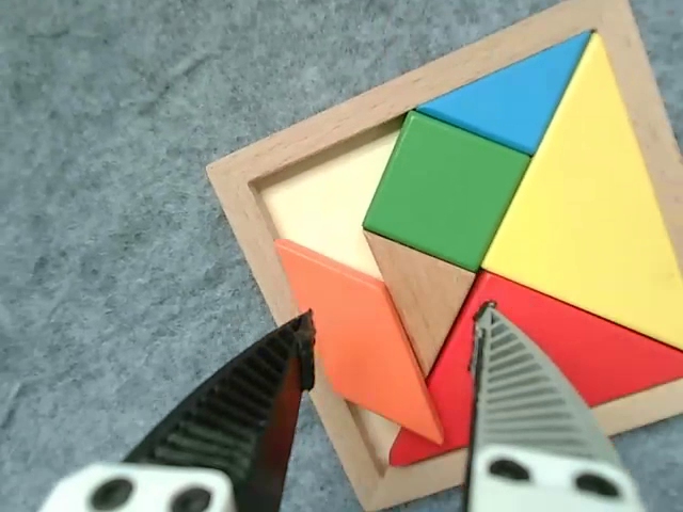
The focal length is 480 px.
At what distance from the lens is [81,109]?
0.150 meters

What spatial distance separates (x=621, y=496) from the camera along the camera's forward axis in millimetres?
69

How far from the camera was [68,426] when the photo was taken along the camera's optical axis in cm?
16.8

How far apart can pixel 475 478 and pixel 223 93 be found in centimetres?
12.2

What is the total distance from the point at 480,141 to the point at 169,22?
9.7cm

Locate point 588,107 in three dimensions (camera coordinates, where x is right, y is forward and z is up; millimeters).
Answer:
(65, 127, 39)

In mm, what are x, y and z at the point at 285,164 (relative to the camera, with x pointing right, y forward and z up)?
(-16, 138, 26)

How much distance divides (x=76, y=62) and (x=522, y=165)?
135 millimetres

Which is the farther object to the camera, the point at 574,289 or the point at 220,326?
the point at 220,326

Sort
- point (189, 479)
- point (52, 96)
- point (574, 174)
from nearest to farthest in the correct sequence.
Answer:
point (189, 479), point (574, 174), point (52, 96)

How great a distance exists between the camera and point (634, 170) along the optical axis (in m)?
0.128

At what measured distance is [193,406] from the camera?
0.301 ft

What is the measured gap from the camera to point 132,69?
0.146 meters

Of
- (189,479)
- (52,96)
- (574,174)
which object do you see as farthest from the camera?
(52,96)

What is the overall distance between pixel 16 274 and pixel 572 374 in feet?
0.579

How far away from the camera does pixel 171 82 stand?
0.145 metres

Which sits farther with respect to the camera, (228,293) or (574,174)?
(228,293)

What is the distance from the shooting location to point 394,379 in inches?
5.65

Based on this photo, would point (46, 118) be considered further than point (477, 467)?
Yes

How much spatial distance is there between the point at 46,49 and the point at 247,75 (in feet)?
0.209

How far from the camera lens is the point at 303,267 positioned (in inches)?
5.66

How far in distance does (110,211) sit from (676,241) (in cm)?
16.5

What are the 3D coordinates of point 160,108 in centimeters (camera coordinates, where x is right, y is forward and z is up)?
(-5.5, 14.7, 4.5)
